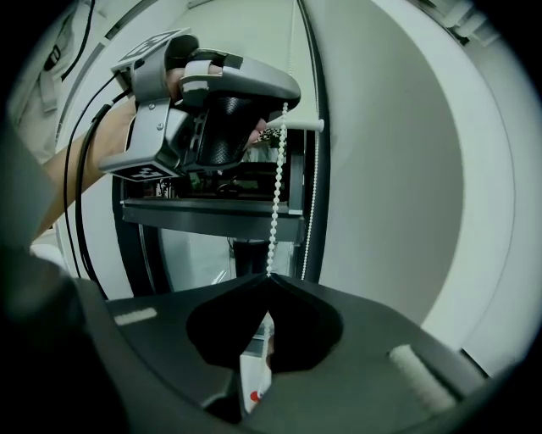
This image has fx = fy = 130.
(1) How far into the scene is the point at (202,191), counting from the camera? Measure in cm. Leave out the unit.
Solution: 71.0
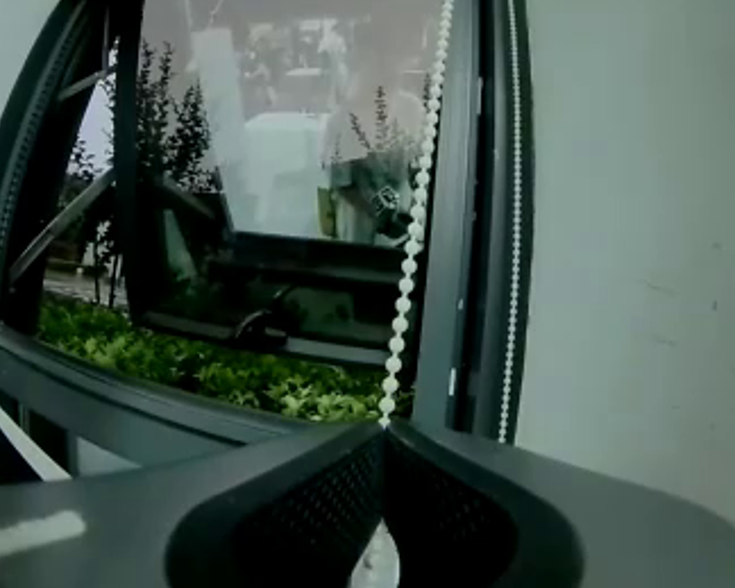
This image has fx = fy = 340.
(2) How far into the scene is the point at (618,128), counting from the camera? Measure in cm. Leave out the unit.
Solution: 12.5
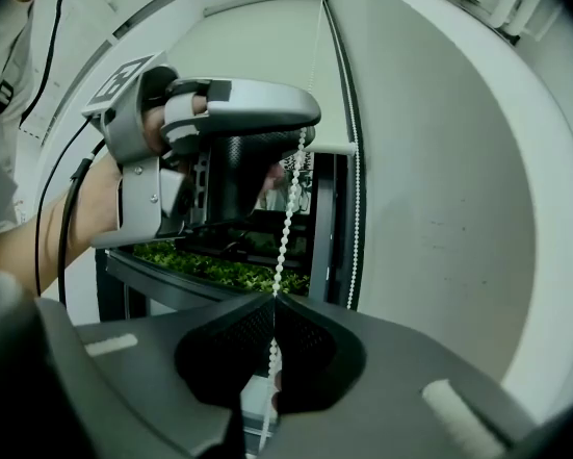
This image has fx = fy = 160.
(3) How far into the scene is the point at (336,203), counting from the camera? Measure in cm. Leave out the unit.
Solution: 29.1
